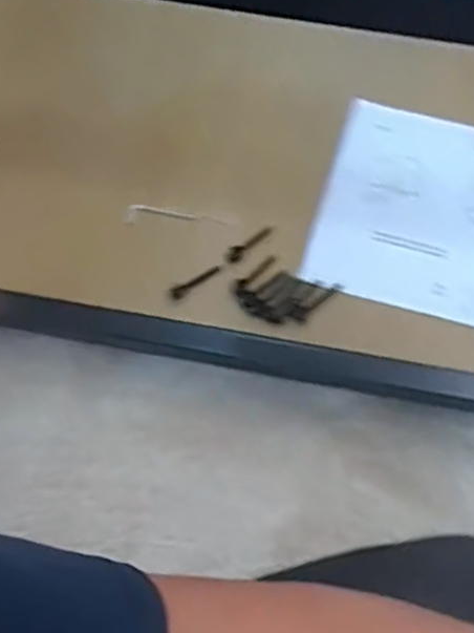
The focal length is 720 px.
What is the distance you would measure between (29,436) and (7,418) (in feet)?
0.093

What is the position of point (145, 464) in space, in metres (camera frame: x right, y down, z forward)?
(-0.083, 0.136, 0.654)

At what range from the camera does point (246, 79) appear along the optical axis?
692 mm

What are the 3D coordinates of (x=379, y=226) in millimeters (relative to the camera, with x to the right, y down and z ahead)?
(131, -81, 673)

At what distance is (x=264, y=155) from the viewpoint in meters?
0.746

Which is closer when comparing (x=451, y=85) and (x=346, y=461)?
(x=346, y=461)

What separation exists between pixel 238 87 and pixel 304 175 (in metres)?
0.116

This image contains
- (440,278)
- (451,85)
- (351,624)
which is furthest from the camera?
(451,85)

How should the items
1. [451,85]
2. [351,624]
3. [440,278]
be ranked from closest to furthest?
1. [351,624]
2. [440,278]
3. [451,85]

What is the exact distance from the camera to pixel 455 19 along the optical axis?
275 mm

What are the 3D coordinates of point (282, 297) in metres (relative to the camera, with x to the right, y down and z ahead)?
(0.041, -0.015, 0.641)

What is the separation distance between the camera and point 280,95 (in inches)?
27.83

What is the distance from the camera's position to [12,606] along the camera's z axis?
0.295 meters

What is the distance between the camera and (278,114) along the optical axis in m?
0.719

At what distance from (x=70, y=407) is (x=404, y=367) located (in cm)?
30.8

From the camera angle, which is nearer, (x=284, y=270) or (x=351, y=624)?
(x=351, y=624)

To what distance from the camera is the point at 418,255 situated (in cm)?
65.8

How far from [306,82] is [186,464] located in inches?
14.69

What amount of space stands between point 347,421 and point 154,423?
0.178m

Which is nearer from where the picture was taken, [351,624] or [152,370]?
[351,624]

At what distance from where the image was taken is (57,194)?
76.1cm

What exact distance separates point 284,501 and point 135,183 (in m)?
0.350

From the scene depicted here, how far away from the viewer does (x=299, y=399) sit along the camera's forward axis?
0.662 meters
